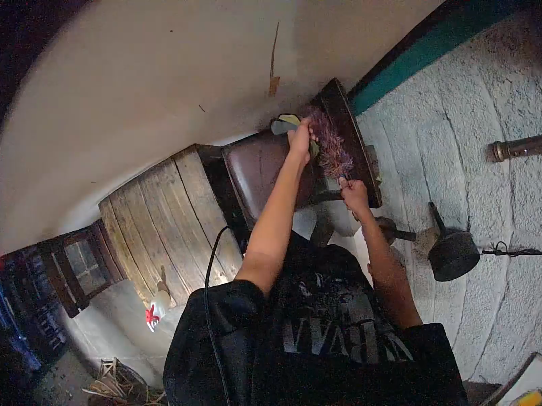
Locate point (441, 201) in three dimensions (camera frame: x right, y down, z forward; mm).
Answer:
(568, -8, 524)

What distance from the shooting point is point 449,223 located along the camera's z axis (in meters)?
0.502

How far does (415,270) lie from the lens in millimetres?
790

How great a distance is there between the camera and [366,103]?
0.759 meters

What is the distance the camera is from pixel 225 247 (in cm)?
80.6

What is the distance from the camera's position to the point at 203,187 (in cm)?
77.2

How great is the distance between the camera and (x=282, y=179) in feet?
1.421

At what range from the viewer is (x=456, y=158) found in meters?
0.413

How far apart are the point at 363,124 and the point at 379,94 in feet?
0.828

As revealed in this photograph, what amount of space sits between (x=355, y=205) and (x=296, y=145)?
0.676ft

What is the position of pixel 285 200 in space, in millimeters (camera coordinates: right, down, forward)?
(29, -5, 416)

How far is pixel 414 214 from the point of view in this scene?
28.41 inches

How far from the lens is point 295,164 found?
449mm

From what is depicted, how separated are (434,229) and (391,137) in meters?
0.410

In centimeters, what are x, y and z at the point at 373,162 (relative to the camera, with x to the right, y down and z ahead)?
(42.4, -17.2, 78.0)
